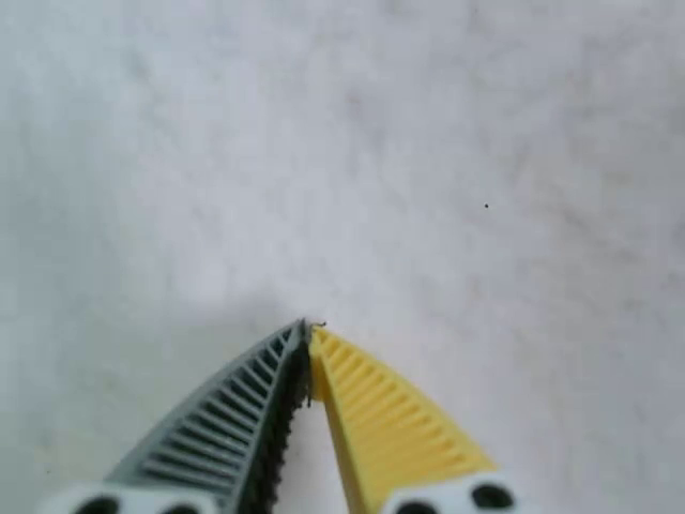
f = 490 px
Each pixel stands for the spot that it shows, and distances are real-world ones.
- the point at 659,85 ↔ the point at 328,290 distance: 10.6 centimeters
- straight-line distance the point at 300,454 to the point at 348,212: 6.7 centimeters
- the point at 659,85 distance to camera: 13.1 centimeters
- estimated 3D distance, the point at 153,462 to the point at 147,72: 10.8 centimeters
- depth order the point at 153,462 vs the point at 348,212 - farther: the point at 348,212
- measured depth of the point at 204,336: 13.5 centimeters
- camera-to-point at 147,72 distance: 14.2 centimeters
